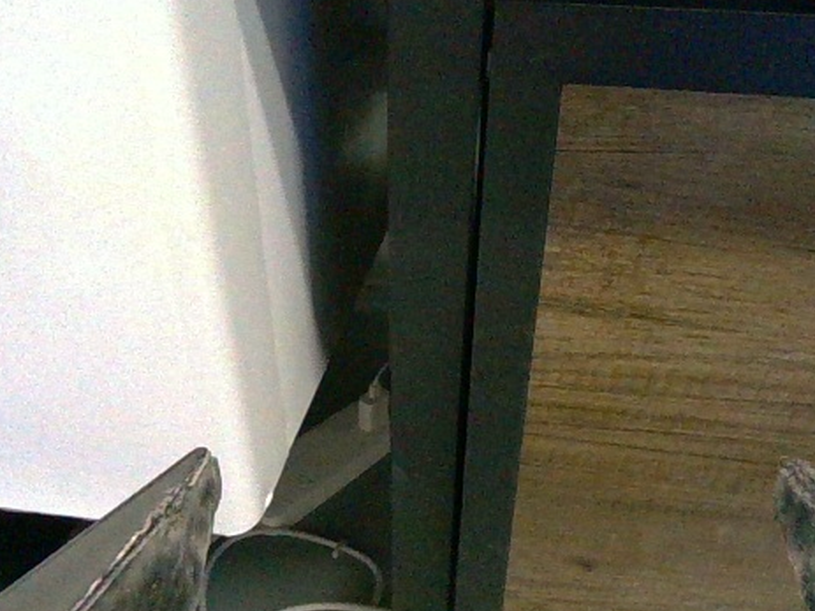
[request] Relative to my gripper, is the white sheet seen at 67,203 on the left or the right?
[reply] Left
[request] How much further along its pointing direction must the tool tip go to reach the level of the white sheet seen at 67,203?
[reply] Around 155 millimetres
